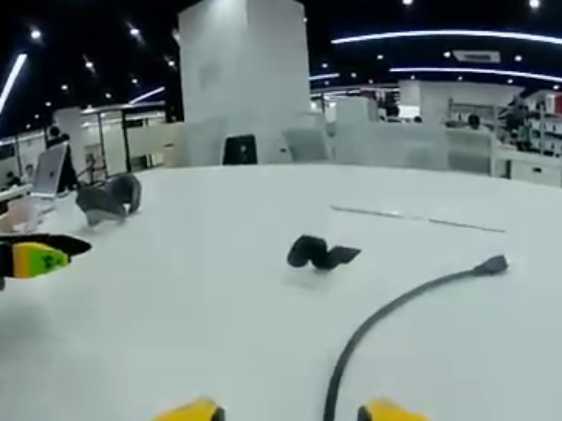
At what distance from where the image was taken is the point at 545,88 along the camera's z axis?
447.5 centimetres

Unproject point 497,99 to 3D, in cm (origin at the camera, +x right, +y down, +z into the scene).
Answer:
(397.9, -220.0, 486.0)

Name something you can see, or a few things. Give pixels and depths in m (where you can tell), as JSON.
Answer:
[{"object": "desk", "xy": [175, 321], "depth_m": 0.248}, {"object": "plug", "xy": [493, 265], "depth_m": 0.278}, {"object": "cable", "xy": [333, 390]}, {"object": "strap", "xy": [319, 254], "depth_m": 0.308}]

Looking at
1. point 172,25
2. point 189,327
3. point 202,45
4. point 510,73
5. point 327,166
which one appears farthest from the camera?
point 510,73

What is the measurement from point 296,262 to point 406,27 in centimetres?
521.4

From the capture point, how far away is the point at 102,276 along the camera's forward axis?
1.154ft

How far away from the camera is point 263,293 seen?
0.288 metres

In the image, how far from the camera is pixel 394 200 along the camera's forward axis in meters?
0.607

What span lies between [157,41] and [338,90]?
3.181m

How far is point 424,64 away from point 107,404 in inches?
248.17

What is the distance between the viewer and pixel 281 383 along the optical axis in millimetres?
173

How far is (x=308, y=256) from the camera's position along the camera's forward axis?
1.004 ft

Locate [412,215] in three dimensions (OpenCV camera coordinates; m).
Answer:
(0.212, 0.005, 0.497)

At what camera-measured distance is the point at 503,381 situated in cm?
14.2

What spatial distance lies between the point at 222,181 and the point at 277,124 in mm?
2312

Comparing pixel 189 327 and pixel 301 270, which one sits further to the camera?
pixel 301 270

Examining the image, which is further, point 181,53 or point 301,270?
point 181,53

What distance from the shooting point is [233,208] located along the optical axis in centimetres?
64.0
